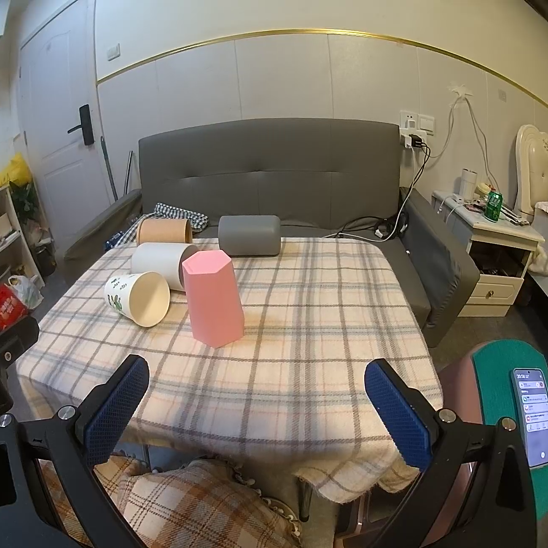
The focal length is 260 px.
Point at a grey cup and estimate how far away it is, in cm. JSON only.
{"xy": [250, 240], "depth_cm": 42.6}
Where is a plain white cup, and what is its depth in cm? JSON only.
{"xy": [163, 264], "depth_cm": 34.6}
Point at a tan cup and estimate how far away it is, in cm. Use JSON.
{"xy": [164, 231], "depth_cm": 41.9}
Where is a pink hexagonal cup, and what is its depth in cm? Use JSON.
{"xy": [214, 297], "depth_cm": 26.1}
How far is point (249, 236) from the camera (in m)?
0.423
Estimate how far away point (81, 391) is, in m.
0.233
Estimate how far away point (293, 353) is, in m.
0.275
